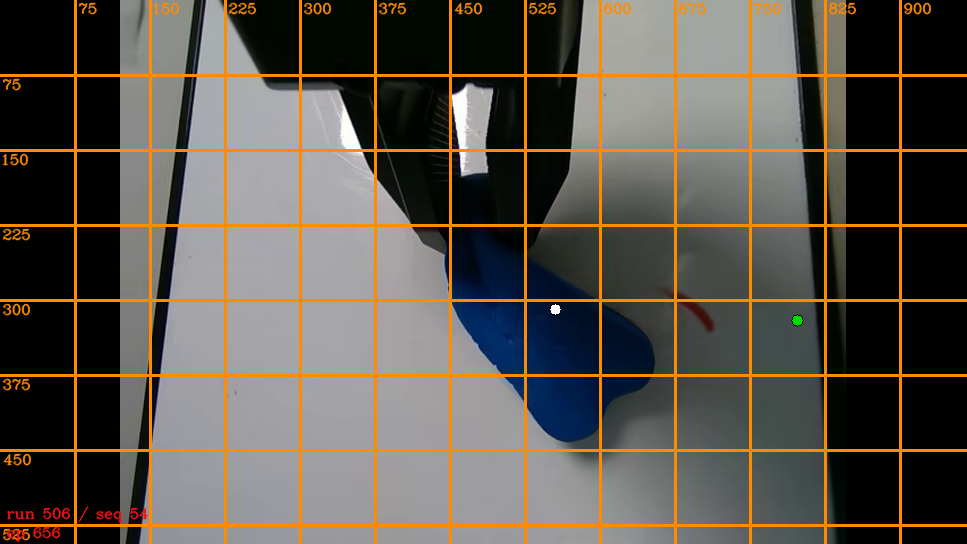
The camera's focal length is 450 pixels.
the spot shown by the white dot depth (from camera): 11.8 cm.
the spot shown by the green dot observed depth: 12.4 cm.
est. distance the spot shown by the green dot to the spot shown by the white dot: 6.9 cm.
